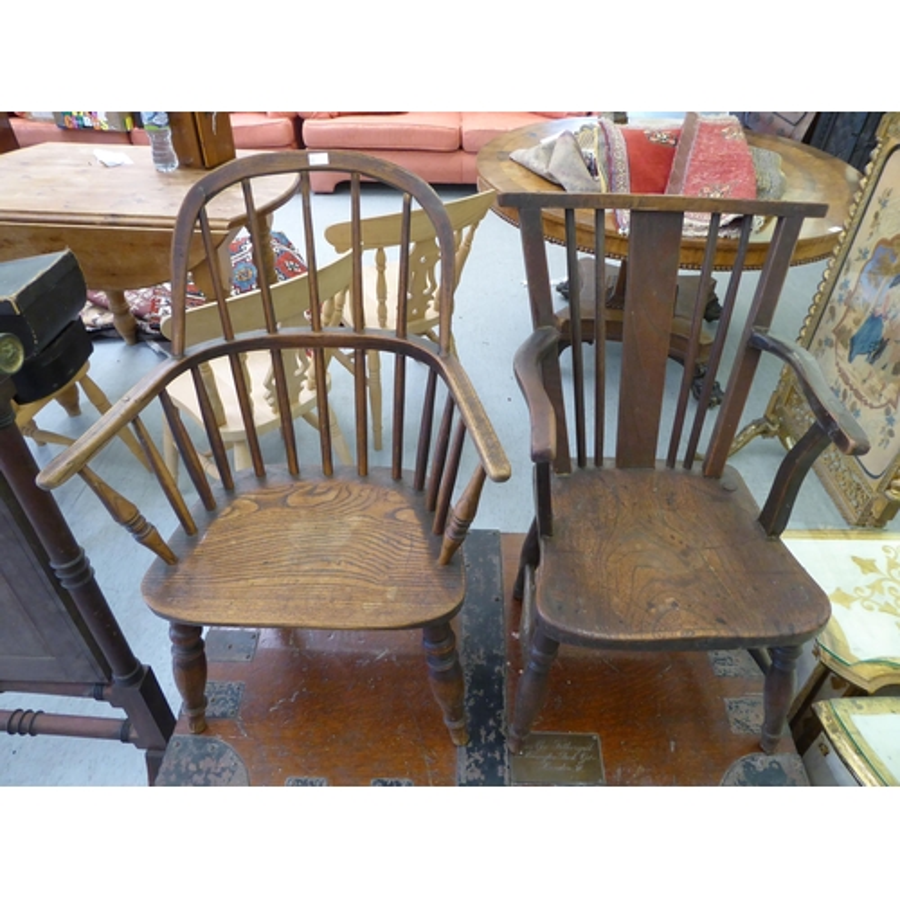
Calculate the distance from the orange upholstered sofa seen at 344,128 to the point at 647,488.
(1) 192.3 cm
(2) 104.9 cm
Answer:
(1) 192.3 cm
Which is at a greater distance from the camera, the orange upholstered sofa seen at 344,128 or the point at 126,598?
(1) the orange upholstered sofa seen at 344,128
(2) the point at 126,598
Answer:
(1) the orange upholstered sofa seen at 344,128
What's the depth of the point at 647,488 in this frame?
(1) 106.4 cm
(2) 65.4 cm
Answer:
(1) 106.4 cm
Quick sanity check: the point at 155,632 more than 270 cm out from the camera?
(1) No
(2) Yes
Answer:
(1) No
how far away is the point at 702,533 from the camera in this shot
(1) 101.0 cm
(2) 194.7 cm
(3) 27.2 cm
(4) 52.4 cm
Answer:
(1) 101.0 cm
